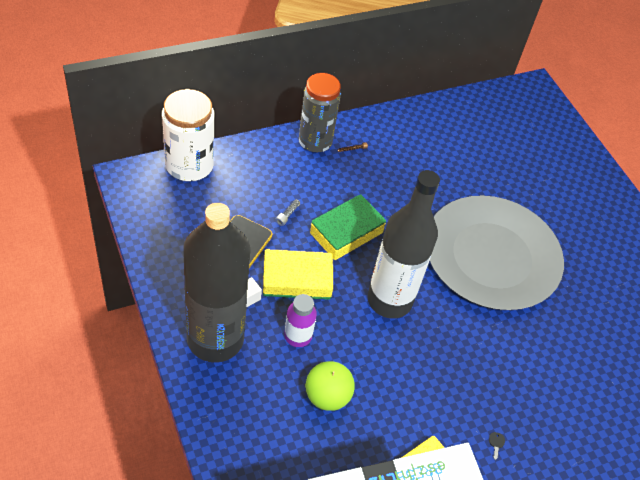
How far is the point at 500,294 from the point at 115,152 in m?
0.762

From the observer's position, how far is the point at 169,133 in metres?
1.391

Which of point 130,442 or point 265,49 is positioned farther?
point 130,442

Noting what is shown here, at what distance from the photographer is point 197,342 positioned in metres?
1.241

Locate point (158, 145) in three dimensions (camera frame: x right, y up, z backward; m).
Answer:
(-0.312, 0.183, -1.635)

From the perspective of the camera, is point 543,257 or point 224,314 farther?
point 543,257

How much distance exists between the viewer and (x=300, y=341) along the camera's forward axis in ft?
4.242

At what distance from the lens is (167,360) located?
1270mm

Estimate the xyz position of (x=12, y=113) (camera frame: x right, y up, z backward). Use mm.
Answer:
(-858, 353, -2360)

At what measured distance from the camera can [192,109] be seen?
1.381 metres

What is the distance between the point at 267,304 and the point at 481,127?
58.6 cm

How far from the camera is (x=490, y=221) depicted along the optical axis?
149.2cm

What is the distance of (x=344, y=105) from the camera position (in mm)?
1753

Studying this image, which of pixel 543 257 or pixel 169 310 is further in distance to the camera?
pixel 543 257

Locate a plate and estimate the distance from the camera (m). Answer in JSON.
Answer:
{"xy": [496, 253], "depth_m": 1.452}

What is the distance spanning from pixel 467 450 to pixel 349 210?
58.0 centimetres

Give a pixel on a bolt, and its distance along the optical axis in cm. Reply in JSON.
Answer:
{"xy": [287, 213], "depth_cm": 144.2}

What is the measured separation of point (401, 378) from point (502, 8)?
828 mm

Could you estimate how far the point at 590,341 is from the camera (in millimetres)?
1371
